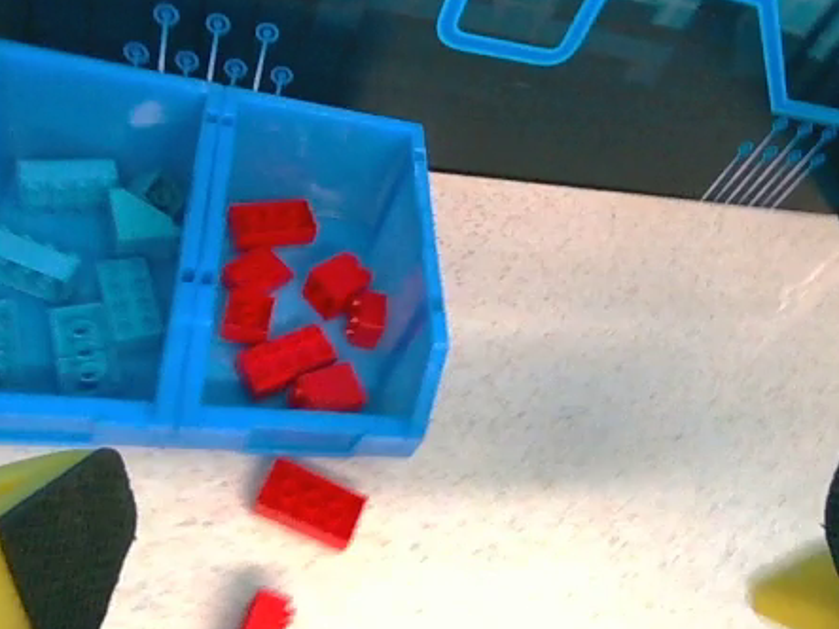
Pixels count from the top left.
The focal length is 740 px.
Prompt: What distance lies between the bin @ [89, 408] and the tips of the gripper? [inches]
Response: 15.3 inches.

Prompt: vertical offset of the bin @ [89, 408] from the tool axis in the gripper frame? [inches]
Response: Down 8.2 inches.

